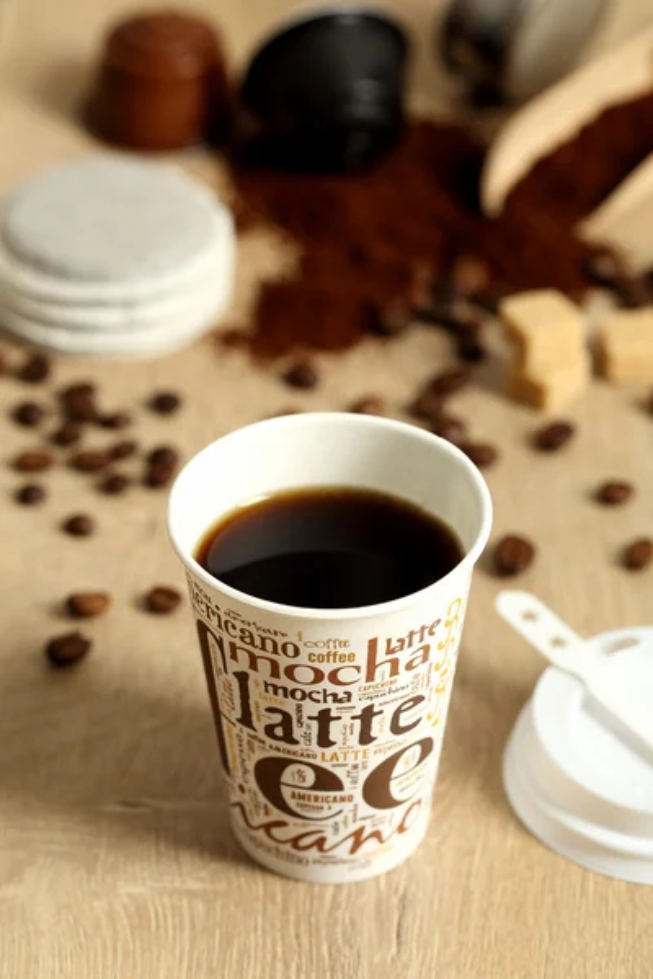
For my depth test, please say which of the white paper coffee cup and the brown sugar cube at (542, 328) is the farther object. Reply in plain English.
I'd go with the brown sugar cube.
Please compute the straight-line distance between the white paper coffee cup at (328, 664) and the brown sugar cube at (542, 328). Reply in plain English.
Roughly 23.8cm.
